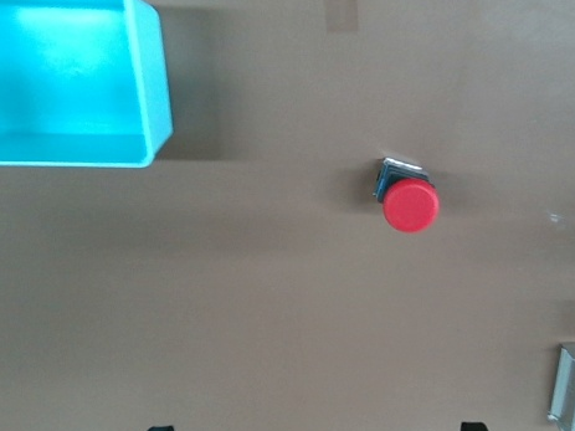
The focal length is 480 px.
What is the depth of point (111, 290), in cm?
42.5
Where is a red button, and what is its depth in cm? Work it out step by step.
Location: (412, 199)
Endpoints: (384, 205), (439, 205)
Size in the image = 439 - 384 = 55 px
Actual size ≈ 3.8 cm
Distance from the camera = focal length * actual size / size in the image = 480 * 3.8 / 55 = 33.2 cm
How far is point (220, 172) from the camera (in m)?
0.39
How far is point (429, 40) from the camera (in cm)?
35.5
